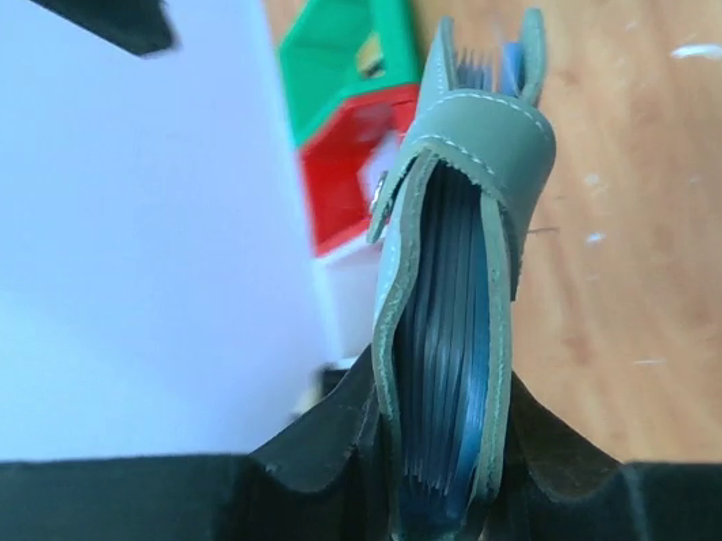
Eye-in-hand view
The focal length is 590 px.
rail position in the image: Not visible.
camera range to the spot at (x=197, y=87) (cm): 87.1
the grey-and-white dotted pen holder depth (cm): Grey-and-white dotted pen holder not visible.
the spot at (x=352, y=118) distance from viewpoint (cm): 56.5
